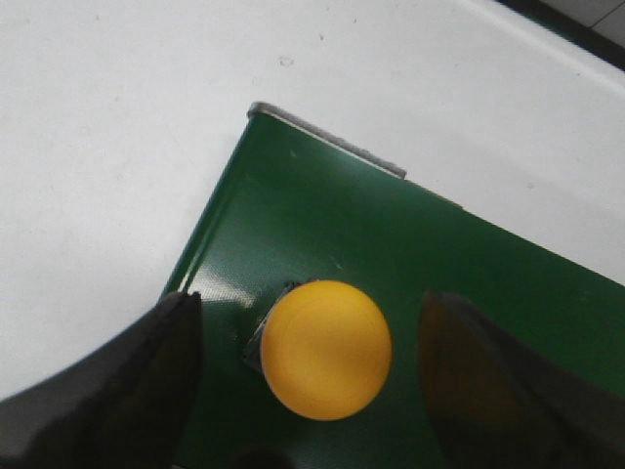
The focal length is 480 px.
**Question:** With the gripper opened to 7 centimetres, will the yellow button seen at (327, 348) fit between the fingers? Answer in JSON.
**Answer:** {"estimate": true}

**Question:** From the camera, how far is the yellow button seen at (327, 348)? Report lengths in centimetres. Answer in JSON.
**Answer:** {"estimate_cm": 12.9}

